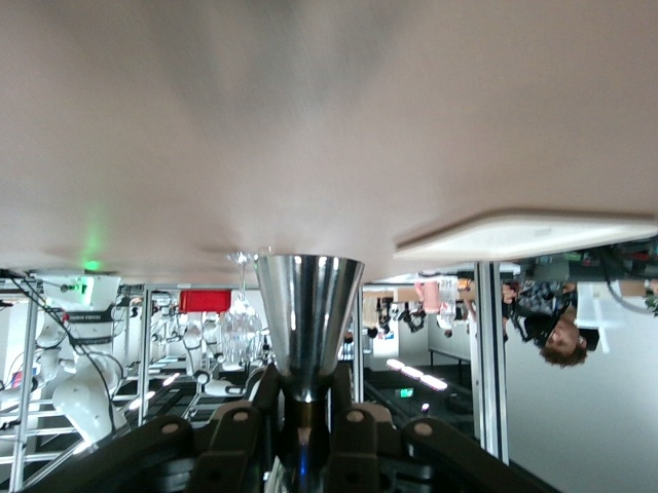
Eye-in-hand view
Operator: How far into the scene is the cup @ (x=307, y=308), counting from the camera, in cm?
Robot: approximately 12.7cm
